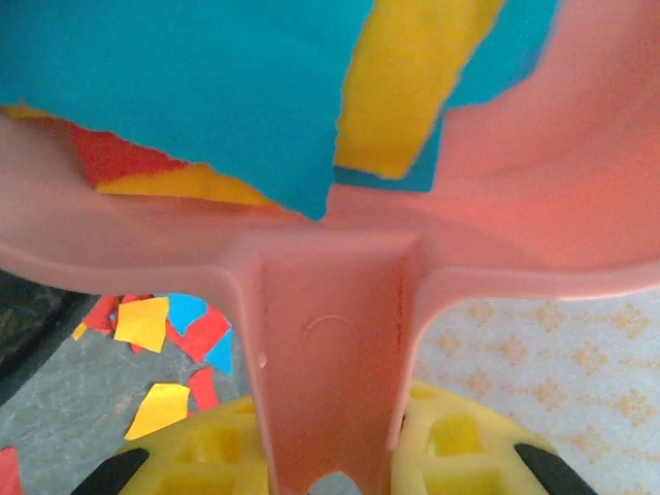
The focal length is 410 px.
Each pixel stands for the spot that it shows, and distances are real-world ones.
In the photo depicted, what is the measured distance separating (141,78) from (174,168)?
1.6 centimetres

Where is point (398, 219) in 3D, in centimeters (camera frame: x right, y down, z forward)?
(1.3, -0.5, 7.0)

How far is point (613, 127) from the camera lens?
7.2 cm

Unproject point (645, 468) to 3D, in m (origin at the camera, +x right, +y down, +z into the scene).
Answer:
(0.491, 0.338, 0.619)

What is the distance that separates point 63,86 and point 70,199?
0.019m

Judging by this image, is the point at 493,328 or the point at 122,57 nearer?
the point at 122,57

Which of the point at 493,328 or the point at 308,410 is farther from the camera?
the point at 493,328

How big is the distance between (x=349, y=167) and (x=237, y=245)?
27mm

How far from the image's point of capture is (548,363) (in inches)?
28.35

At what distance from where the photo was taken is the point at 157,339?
37.8 cm

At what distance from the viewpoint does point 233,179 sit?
7.4cm

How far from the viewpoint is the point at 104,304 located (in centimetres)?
33.6

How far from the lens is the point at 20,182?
6.4cm

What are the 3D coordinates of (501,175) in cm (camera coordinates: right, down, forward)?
(3.4, -1.4, 7.8)

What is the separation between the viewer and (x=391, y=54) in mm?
67

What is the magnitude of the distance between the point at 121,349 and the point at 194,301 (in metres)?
0.081

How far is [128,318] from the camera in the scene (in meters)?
0.352

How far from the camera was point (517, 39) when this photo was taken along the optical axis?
0.067 meters

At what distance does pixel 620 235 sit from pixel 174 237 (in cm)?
6.9
